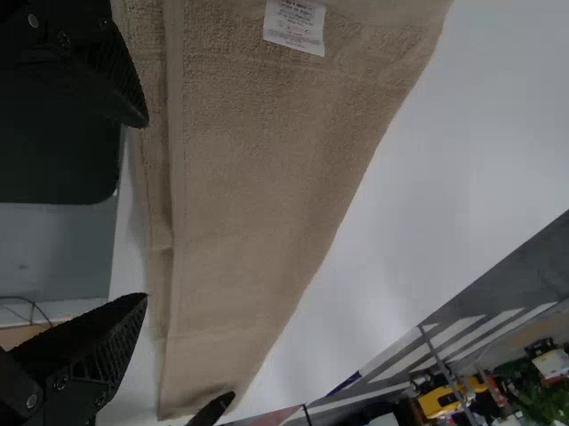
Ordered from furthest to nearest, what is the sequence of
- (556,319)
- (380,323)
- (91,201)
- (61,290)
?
1. (556,319)
2. (61,290)
3. (91,201)
4. (380,323)

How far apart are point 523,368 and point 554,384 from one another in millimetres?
762

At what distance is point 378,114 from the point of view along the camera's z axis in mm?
259

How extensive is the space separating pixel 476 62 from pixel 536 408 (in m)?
11.268

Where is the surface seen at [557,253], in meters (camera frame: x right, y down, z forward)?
(2.767, 0.444, 3.489)

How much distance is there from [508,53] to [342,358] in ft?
2.256

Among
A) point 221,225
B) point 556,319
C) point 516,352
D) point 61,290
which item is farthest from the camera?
point 516,352

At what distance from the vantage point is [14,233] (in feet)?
4.616

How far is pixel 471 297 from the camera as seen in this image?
3754 millimetres

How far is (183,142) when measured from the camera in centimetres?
23.1

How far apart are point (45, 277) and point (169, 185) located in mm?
1784

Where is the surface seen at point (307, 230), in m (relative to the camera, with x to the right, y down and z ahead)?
(0.023, 0.021, 0.347)

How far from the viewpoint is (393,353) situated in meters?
4.727

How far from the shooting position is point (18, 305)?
1.697 meters

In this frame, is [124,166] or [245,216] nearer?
[124,166]

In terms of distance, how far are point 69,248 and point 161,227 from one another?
1563 mm

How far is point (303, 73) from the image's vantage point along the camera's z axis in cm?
22.0

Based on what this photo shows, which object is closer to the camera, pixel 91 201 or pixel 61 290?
pixel 91 201

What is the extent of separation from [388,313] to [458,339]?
548.6cm

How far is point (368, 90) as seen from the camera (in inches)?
9.49

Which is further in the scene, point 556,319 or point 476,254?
point 556,319

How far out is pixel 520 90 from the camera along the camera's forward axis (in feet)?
0.964

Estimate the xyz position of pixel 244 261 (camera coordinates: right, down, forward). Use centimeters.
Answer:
(-4.0, 5.3, 35.9)
